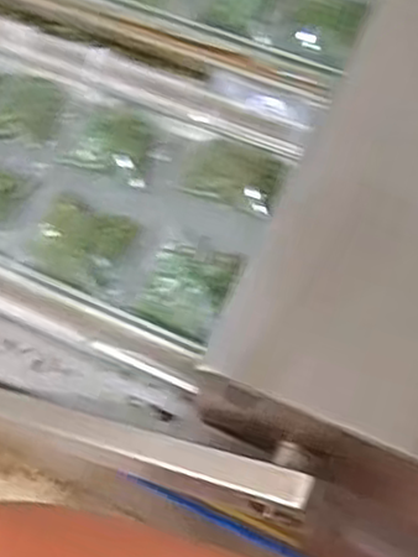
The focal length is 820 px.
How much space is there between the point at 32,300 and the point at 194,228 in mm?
148

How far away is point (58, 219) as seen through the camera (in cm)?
65.7

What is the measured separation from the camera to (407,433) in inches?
15.84

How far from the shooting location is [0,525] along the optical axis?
0.29 meters

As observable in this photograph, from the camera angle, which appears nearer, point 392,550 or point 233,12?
point 392,550

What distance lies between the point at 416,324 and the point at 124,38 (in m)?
0.46

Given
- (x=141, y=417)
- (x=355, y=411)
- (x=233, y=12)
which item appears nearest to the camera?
(x=355, y=411)

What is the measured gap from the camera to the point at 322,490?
465 millimetres

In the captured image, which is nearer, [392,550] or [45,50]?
[392,550]

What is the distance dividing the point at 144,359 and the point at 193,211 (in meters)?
0.14

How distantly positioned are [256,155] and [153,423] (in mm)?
236

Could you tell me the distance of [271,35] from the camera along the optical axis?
0.76 meters

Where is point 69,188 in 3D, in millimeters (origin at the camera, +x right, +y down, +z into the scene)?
(-115, -74, 669)

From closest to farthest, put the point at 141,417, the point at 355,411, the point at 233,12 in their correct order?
the point at 355,411
the point at 141,417
the point at 233,12

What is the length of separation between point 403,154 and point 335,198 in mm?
48

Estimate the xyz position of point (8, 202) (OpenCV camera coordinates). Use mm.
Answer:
(-165, -63, 664)

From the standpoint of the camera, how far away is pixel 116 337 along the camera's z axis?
610mm

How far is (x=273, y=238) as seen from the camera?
1.495 ft

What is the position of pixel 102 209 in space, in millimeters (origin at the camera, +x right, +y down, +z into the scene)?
(-87, -56, 666)

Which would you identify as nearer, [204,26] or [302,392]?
[302,392]

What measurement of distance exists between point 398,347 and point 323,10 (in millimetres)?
447

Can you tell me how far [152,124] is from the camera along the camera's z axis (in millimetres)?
700

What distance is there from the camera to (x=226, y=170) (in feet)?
2.25
